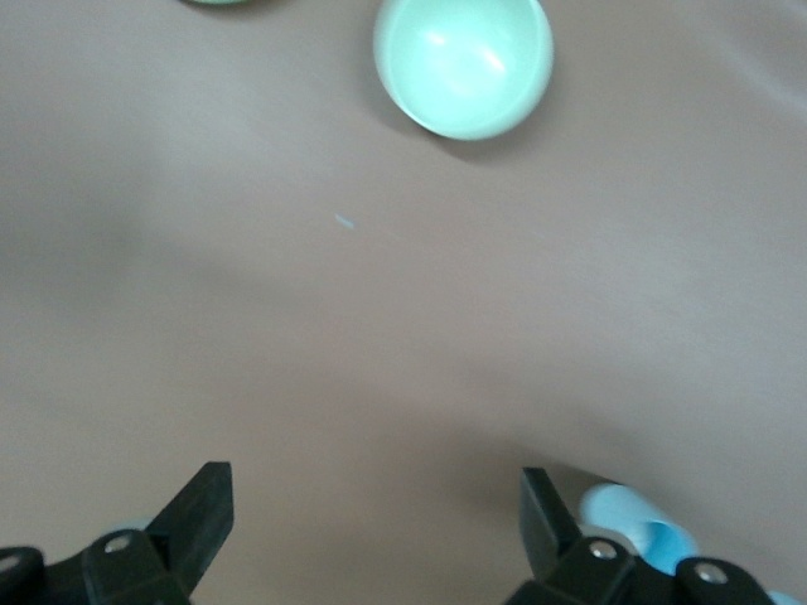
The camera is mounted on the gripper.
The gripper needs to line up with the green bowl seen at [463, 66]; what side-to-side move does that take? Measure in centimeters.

I'd say 6.0 centimeters to the right.

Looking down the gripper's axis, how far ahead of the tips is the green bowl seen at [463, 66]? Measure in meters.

About 0.291 meters, forward only.

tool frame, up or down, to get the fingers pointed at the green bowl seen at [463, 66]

You'd move up.

